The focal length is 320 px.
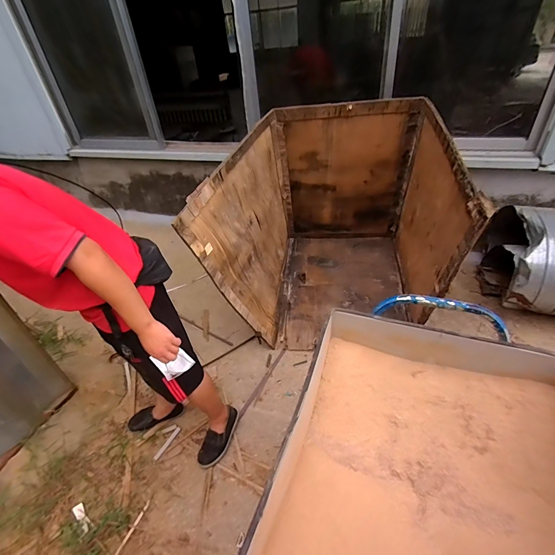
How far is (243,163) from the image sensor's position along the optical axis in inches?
59.68

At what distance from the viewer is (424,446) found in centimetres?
82.3

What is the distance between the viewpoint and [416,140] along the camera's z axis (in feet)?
5.459

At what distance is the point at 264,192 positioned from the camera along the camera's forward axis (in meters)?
1.767

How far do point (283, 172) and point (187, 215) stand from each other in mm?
896

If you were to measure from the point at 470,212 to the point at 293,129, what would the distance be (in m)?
1.071

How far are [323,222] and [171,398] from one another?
1455 millimetres

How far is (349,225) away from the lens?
7.033 feet

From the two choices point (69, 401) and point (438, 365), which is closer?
point (438, 365)

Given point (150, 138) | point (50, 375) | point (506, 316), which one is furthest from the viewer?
point (150, 138)

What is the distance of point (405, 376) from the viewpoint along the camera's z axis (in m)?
0.922

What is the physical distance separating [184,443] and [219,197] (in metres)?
1.106

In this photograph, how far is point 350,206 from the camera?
206.7cm

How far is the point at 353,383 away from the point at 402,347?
185mm

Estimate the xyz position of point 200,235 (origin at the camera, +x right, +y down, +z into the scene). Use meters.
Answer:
(-0.311, -0.168, 1.270)

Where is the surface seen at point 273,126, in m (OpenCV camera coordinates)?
(-0.022, -0.814, 1.698)

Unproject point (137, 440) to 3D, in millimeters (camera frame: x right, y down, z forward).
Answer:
(-638, 740, 1433)

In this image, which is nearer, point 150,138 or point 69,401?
point 69,401

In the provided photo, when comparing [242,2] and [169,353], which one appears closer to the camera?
[169,353]

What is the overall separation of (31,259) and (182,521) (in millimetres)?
1109

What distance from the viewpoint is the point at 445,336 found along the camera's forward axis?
857mm

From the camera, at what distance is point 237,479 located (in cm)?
129.7

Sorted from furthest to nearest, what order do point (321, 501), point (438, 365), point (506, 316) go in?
point (506, 316) > point (438, 365) > point (321, 501)
